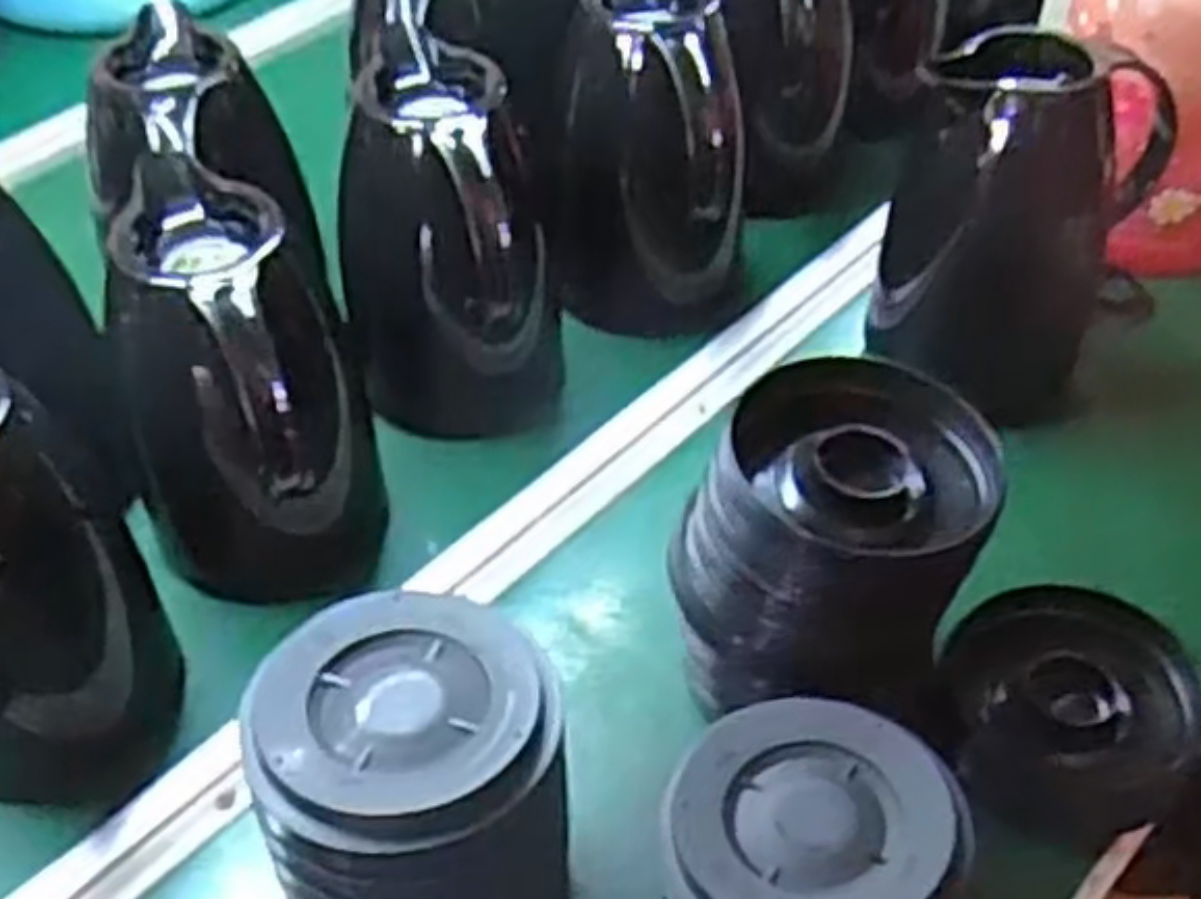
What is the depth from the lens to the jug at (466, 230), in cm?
78.1
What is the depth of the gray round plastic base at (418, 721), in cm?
53.4
